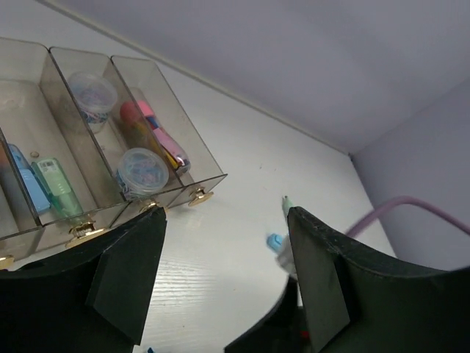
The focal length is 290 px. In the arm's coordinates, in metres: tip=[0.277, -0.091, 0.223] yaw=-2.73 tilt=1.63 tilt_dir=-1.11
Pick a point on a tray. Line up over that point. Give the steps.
Tray: at (158, 74)
Spot straight below the gripper: (98, 321)
Offset right in the picture ≈ -0.040 m, ignoring height (the point only appears right of the landing spot because of the viewpoint)
Offset up in the picture ≈ 0.340 m
Picture right, in the arm's axes = (cos(yaw), sin(yaw)) = (cos(-2.73), sin(-2.73)) = (-0.916, -0.400)
Picture up, in the arm's axes = (-sin(yaw), cos(yaw)) = (0.400, -0.916)
Move = offset right × picture right + offset up × picture up = -0.040 × (-0.916, -0.400) + 0.340 × (0.400, -0.916) = (0.173, -0.295) m
New position = tip + move = (0.277, -0.091) + (0.173, -0.295) = (0.450, -0.386) m
Distance to move = √(0.173² + (-0.295)²) = 0.342 m
Lined up before moving (within 0.02 m)? 0.342 ≥ 0.02, so no
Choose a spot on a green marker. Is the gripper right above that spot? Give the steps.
Green marker: at (57, 188)
Spot straight below the gripper: (98, 321)
Offset right in the picture ≈ -0.086 m
Offset up in the picture ≈ 0.112 m
Picture right, in the arm's axes = (cos(yaw), sin(yaw)) = (cos(-2.73), sin(-2.73)) = (-0.916, -0.400)
Picture up, in the arm's axes = (-sin(yaw), cos(yaw)) = (0.400, -0.916)
Move = offset right × picture right + offset up × picture up = -0.086 × (-0.916, -0.400) + 0.112 × (0.400, -0.916) = (0.124, -0.068) m
New position = tip + move = (0.277, -0.091) + (0.124, -0.068) = (0.401, -0.159) m
Distance to move = √(0.124² + (-0.068)²) = 0.141 m
Lined up (within 0.02 m)? 0.141 ≥ 0.02, so no
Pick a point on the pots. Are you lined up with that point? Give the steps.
Pots: at (143, 168)
Spot straight below the gripper: (98, 321)
Offset right in the picture ≈ -0.014 m, ignoring height (the point only appears right of the landing spot because of the viewpoint)
Offset up in the picture ≈ 0.163 m
Picture right, in the arm's axes = (cos(yaw), sin(yaw)) = (cos(-2.73), sin(-2.73)) = (-0.916, -0.400)
Picture up, in the arm's axes = (-sin(yaw), cos(yaw)) = (0.400, -0.916)
Move = offset right × picture right + offset up × picture up = -0.014 × (-0.916, -0.400) + 0.163 × (0.400, -0.916) = (0.078, -0.144) m
New position = tip + move = (0.277, -0.091) + (0.078, -0.144) = (0.355, -0.235) m
Distance to move = √(0.078² + (-0.144)²) = 0.164 m
Lined up (within 0.02 m)? 0.164 ≥ 0.02, so no
